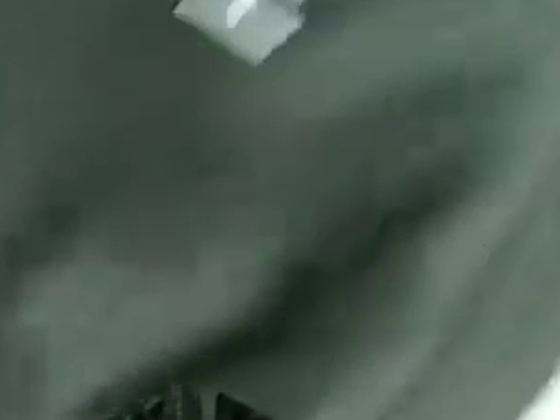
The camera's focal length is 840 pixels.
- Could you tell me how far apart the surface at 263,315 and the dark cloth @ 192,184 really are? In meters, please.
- 0.031m
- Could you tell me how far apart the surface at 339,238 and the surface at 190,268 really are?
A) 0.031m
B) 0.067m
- A) 0.031m
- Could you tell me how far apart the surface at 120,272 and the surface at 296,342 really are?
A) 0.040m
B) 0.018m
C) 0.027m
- A) 0.040m
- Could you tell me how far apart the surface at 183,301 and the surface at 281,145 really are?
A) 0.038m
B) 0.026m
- A) 0.038m
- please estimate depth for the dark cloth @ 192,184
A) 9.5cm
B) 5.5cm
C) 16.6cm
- C) 16.6cm
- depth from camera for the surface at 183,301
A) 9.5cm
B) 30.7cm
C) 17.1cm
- C) 17.1cm
